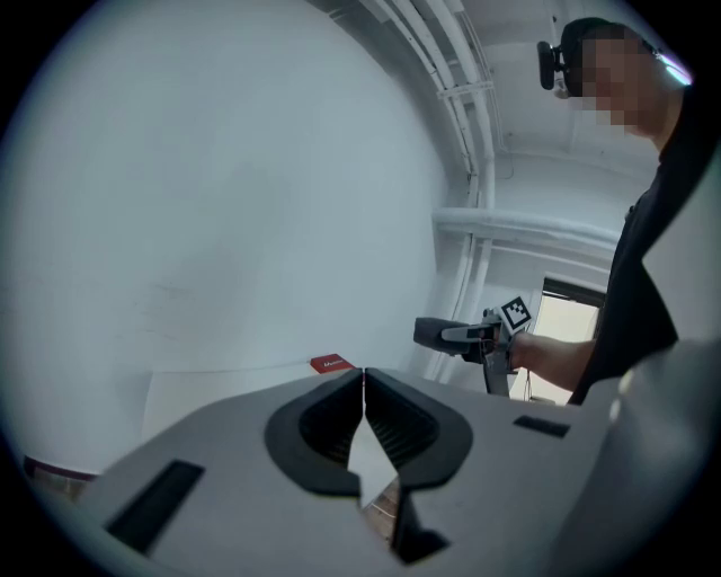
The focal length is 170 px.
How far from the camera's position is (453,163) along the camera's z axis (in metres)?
1.647

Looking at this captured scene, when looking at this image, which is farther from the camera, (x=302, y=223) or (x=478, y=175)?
(x=478, y=175)

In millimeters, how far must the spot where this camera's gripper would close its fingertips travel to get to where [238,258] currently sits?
568

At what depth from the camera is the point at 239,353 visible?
0.531 meters

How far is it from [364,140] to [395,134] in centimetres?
34.4

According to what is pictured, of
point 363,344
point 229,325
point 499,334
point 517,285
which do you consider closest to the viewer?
point 499,334

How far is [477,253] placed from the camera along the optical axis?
1.460 m

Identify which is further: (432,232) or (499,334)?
(432,232)

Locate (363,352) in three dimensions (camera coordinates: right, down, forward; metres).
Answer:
(0.009, 0.434, 1.083)

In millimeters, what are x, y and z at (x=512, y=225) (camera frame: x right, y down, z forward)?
(1179, -480, 1035)

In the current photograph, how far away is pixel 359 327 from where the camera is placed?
1.008 m

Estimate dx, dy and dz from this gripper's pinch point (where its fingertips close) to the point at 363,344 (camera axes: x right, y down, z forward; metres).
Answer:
(0.001, 0.319, 0.955)

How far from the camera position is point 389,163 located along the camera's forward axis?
0.890 m

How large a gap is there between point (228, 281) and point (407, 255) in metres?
1.113

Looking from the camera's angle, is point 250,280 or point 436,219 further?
point 436,219

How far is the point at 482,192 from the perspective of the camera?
4.462 ft

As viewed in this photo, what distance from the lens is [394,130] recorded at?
0.854 meters

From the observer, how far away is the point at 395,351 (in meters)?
1.435

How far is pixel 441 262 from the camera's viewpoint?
178.1 centimetres

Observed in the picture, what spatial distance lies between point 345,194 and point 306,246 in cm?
31.1

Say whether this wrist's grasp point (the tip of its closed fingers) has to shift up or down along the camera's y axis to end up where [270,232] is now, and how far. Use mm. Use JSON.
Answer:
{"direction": "up", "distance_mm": 243}

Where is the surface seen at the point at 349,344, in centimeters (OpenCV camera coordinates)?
(-7.2, 33.9, 96.9)

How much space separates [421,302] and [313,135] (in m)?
1.549

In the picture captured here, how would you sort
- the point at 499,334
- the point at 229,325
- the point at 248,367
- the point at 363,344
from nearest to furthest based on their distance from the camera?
the point at 499,334, the point at 229,325, the point at 248,367, the point at 363,344

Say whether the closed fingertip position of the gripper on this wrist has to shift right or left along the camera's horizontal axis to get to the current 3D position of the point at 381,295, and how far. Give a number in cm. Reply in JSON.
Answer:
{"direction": "right", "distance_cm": 11.9}

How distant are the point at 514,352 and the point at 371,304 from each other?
822 millimetres

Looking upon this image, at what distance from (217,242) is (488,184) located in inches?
73.46
